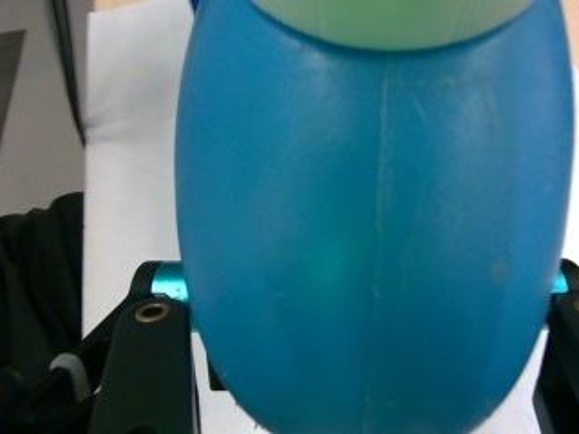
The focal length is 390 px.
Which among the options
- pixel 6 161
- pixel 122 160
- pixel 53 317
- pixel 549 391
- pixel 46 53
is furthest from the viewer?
pixel 46 53

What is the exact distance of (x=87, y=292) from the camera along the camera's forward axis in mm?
325

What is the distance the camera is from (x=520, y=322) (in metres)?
0.060

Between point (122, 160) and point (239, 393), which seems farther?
point (122, 160)

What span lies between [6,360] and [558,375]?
0.358 metres

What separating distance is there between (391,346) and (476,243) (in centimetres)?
2.0

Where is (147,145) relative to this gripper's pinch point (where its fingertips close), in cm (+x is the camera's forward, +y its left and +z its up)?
(27.7, 15.1, 7.6)

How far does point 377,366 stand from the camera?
0.060 m

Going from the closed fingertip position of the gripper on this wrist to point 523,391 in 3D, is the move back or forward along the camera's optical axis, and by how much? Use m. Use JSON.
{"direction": "forward", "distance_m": 0.152}

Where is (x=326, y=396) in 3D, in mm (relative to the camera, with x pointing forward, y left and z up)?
(63, -6, -29)

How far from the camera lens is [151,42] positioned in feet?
1.502

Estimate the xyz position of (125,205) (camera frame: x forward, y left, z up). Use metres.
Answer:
(0.360, 0.147, 0.011)

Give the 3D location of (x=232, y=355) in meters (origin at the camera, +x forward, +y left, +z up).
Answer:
(0.066, 0.009, -0.023)

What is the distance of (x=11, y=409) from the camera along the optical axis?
5.5 cm

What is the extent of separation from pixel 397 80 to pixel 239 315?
0.041m

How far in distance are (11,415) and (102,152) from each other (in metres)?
0.375

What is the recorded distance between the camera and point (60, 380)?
0.065m

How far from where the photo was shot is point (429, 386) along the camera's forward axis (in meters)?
0.061

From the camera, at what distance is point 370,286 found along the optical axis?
5.6 centimetres

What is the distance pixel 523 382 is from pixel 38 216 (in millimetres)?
431

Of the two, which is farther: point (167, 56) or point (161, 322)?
point (167, 56)

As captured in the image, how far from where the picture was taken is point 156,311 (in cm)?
7.1

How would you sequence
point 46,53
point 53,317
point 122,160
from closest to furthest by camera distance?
1. point 53,317
2. point 122,160
3. point 46,53

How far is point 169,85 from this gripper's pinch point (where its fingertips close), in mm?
372

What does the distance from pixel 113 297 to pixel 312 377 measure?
0.980 ft

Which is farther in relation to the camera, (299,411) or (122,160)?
(122,160)

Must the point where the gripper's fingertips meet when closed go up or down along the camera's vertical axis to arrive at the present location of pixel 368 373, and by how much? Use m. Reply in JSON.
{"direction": "down", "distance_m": 0.018}
